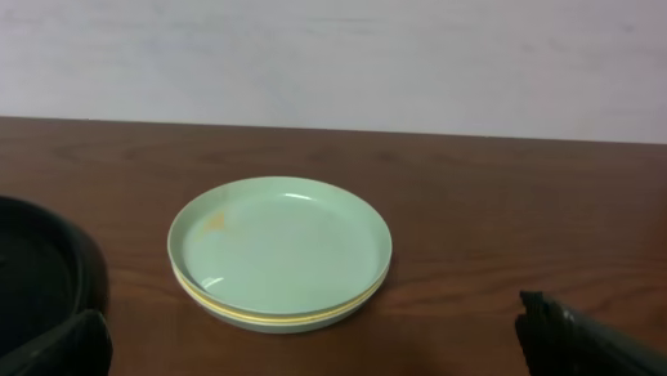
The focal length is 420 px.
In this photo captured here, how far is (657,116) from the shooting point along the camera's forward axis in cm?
61.4

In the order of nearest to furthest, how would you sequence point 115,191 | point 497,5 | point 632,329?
point 632,329, point 115,191, point 497,5

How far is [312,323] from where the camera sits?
11.21 inches

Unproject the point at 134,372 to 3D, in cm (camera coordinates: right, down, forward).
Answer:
(-12.7, 11.8, 25.8)

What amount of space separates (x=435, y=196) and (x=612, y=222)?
0.587 feet

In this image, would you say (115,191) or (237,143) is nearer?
(115,191)

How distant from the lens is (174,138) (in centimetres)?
55.1

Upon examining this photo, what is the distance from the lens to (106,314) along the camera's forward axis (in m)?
0.29

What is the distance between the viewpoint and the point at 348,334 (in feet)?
0.98

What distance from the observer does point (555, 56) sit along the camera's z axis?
0.56 m

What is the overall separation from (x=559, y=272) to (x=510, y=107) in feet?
0.97

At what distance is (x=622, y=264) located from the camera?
1.288 ft

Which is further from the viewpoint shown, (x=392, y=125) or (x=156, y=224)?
(x=392, y=125)

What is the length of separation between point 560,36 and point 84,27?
0.62m

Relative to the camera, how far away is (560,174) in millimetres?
535

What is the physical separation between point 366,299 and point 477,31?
402 millimetres

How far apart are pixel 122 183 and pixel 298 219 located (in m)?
0.21

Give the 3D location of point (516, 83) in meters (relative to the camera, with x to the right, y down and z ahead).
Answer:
(0.248, -0.142, 0.582)

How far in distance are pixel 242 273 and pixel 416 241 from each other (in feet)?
0.54

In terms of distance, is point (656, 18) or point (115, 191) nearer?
point (115, 191)

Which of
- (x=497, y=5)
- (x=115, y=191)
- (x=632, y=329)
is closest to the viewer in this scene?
(x=632, y=329)

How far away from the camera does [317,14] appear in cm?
52.7

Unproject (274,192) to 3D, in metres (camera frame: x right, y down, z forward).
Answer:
(-0.058, 0.004, 0.410)
